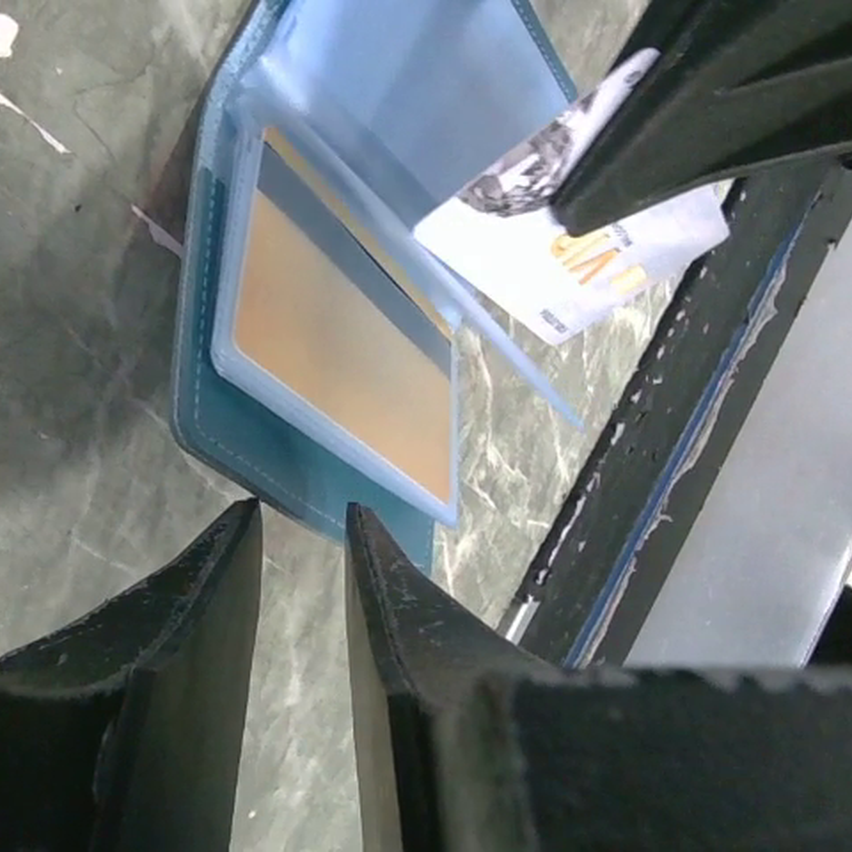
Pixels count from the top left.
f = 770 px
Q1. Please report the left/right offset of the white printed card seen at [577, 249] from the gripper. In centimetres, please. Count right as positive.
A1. +6.2

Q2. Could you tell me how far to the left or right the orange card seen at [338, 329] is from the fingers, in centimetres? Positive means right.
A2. +0.7

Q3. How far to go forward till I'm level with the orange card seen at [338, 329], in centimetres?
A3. 3.7

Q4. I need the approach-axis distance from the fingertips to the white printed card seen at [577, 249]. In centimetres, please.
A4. 6.5

